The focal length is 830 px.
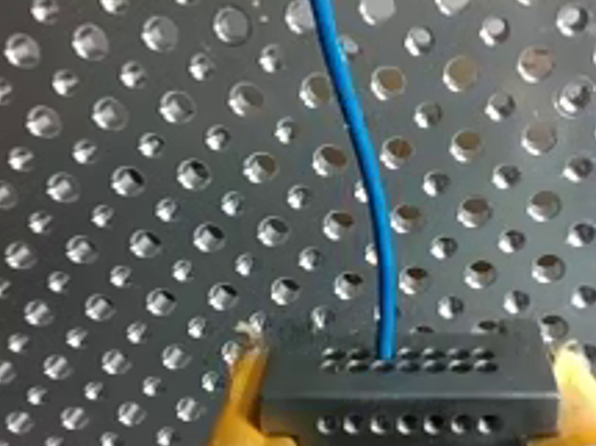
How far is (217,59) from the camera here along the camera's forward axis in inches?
9.32

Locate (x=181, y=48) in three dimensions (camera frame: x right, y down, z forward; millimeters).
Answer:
(-31, -48, 238)

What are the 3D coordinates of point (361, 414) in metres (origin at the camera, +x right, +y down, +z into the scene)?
(0.009, 0.027, 0.115)

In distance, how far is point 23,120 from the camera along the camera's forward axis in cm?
25.4

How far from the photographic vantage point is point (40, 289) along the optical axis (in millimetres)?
274

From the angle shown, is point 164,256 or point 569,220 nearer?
point 569,220

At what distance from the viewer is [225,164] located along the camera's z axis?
0.247 metres

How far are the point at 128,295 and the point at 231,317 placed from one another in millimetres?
33

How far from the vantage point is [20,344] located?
0.938 feet

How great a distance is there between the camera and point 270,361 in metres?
0.125

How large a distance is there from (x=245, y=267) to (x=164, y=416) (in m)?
0.063

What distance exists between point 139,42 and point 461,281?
114 mm

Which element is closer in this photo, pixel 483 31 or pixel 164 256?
pixel 483 31

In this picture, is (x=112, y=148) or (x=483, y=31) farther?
(x=112, y=148)

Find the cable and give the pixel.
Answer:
(358, 120)

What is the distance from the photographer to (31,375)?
0.941 feet

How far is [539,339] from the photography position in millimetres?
122

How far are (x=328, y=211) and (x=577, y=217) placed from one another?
73 mm

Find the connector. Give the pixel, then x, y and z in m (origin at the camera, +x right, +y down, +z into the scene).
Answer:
[408, 394], at (0.015, 0.024, 0.113)
